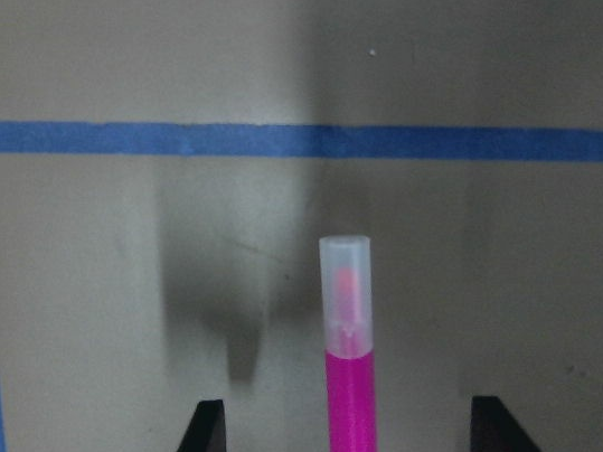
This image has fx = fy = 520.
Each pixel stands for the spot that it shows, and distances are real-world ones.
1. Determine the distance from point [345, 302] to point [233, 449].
around 3 in
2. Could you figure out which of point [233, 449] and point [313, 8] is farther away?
point [233, 449]
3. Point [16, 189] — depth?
around 7 in
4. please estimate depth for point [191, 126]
around 6 in
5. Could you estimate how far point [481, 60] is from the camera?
around 6 in
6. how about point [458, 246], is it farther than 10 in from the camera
no
